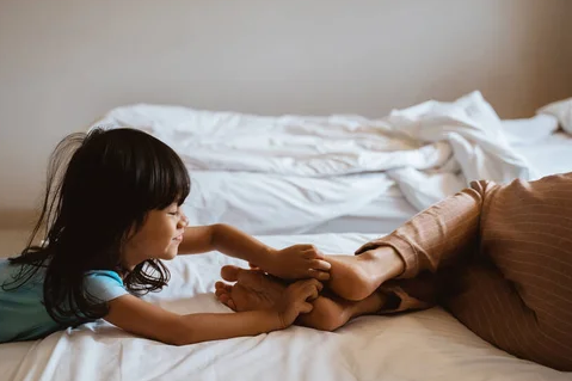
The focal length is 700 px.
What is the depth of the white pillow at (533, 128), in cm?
235.2
